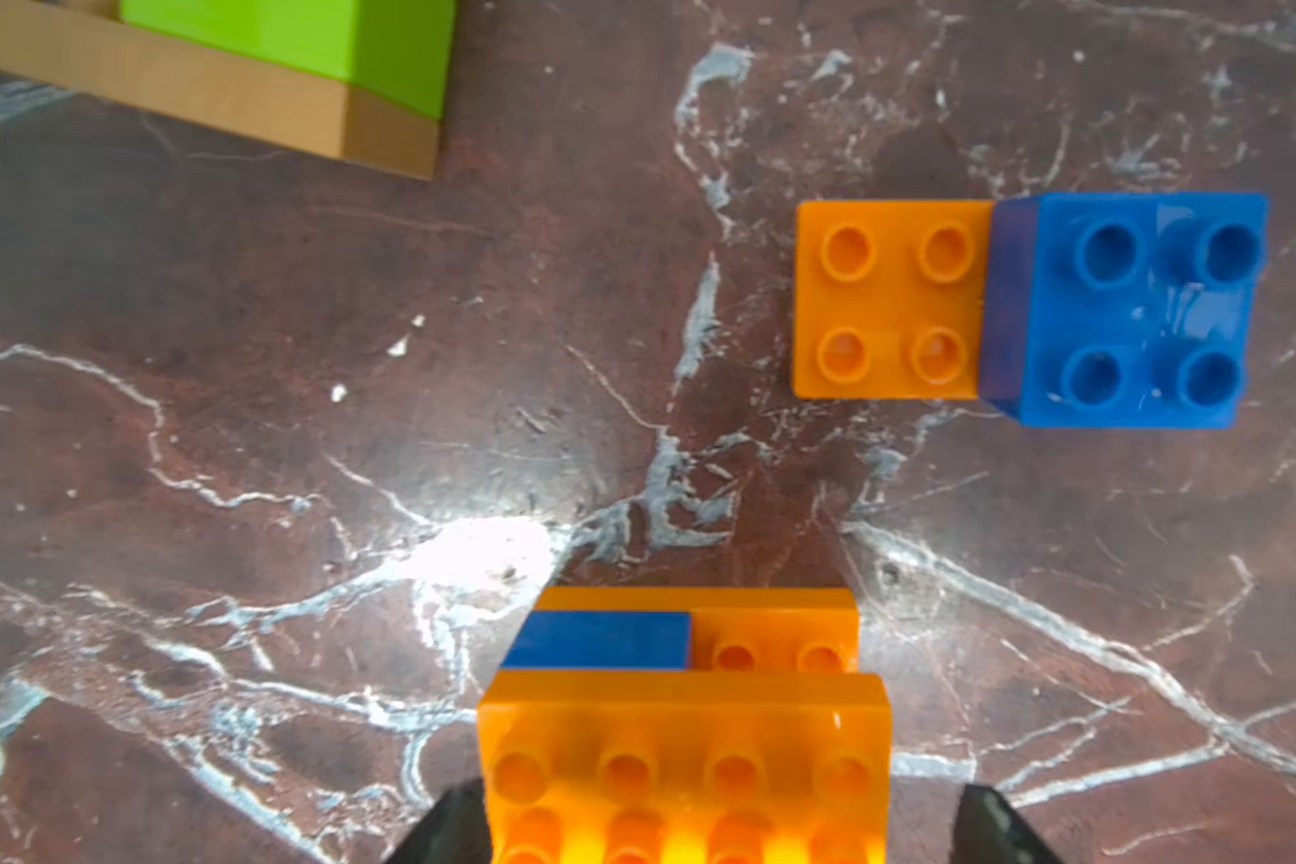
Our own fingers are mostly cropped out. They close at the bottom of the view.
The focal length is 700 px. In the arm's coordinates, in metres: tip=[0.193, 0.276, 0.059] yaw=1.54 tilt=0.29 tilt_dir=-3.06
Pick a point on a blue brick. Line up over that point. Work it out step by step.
Blue brick: pixel (1134, 312)
Going straight down, the gripper lands at: (722, 774)
Error right in the image ≈ 0.059 m
Error up in the image ≈ 0.065 m
Image right, in the arm's axes = (cos(yaw), sin(yaw)) = (cos(1.54), sin(1.54)) = (0.031, 1.000)
Image up, in the arm's axes = (-sin(yaw), cos(yaw)) = (-1.000, 0.031)
Move = error right × image right + error up × image up = 0.059 × (0.031, 1.000) + 0.065 × (-1.000, 0.031) = (-0.063, 0.061) m
New position = tip + move = (0.193, 0.276) + (-0.063, 0.061) = (0.130, 0.337) m
Length of the move = √((-0.063)² + 0.061²) = 0.088 m
Lined up to begin with (within 0.02 m)? 0.088 ≥ 0.02, so no
